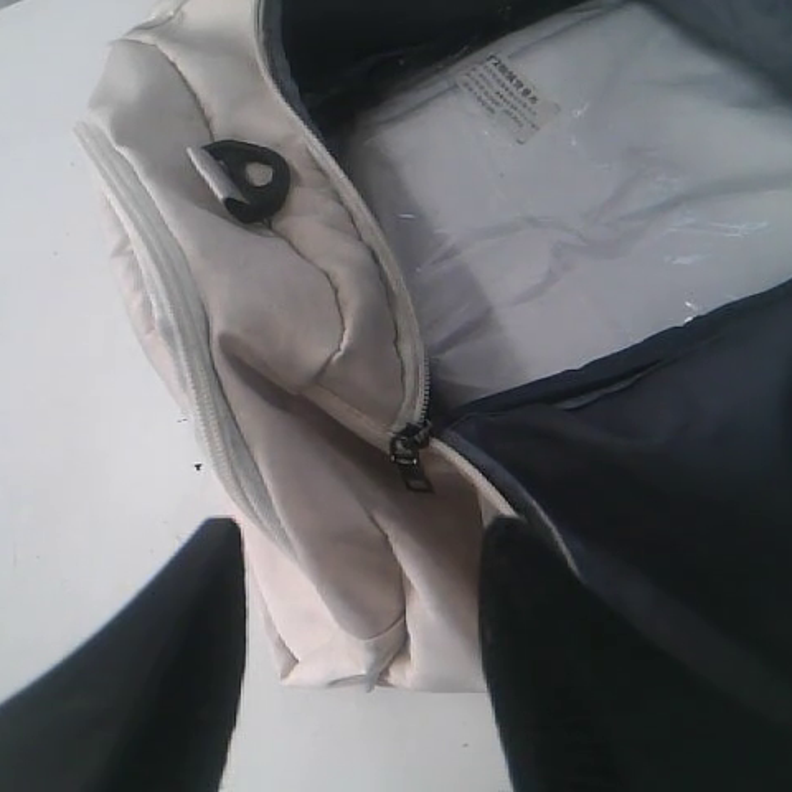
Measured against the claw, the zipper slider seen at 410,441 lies right.
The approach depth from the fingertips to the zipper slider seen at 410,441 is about 0.149 metres.
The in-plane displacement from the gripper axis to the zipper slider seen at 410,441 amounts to 0.018 metres to the right and 0.052 metres down.
